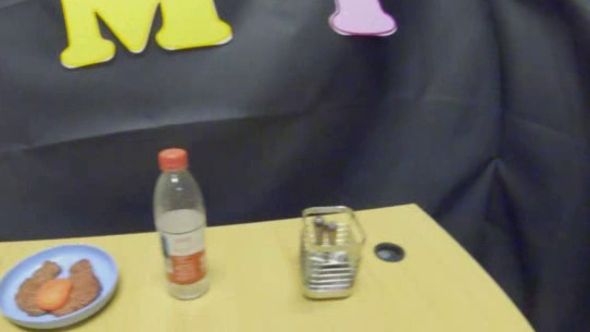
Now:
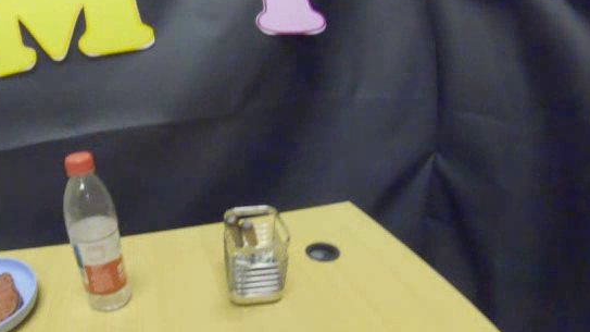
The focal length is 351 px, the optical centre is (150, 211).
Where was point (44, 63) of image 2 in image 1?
[122, 55]
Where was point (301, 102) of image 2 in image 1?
[372, 103]
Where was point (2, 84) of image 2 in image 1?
[80, 74]
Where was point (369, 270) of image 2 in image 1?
[431, 271]
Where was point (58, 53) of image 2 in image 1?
[136, 46]
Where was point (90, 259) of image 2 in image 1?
[176, 250]
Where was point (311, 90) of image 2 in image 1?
[381, 91]
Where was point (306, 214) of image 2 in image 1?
[376, 214]
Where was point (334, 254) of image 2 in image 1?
[399, 254]
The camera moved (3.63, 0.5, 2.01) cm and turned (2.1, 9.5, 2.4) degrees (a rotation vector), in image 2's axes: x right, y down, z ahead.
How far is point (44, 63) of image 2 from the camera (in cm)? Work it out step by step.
Same point in image 1: (122, 55)
Lens distortion: too large to triangulate
Depth by eye ≈ 62.6 cm
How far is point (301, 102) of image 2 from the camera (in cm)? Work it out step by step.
Same point in image 1: (372, 103)
Lens distortion: too large to triangulate
Depth by eye ≈ 68.2 cm
